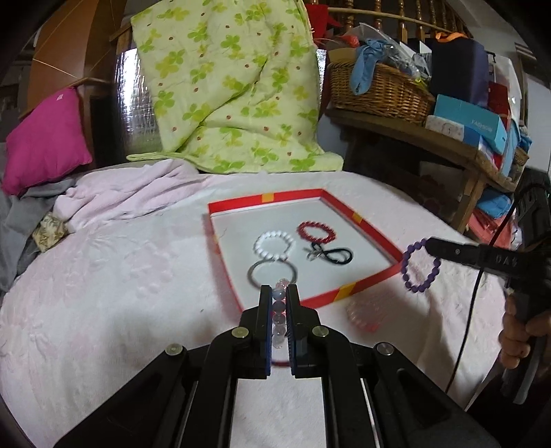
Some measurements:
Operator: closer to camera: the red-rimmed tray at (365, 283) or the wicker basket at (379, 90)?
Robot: The red-rimmed tray
